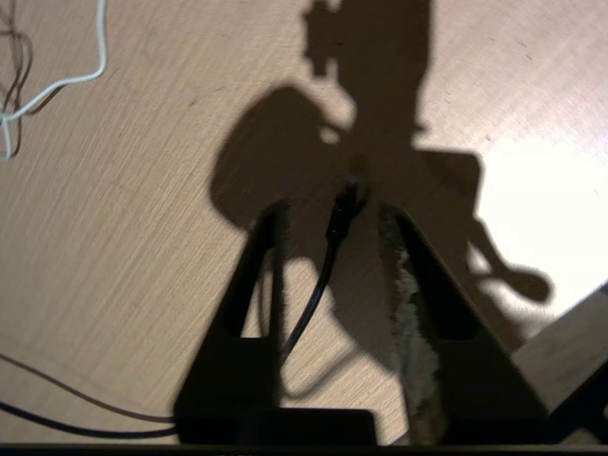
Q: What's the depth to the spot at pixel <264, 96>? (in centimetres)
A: 25.4cm from the camera.
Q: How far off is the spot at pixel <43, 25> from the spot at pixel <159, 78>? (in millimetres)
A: Estimated: 108mm.
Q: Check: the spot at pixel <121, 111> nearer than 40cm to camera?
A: yes
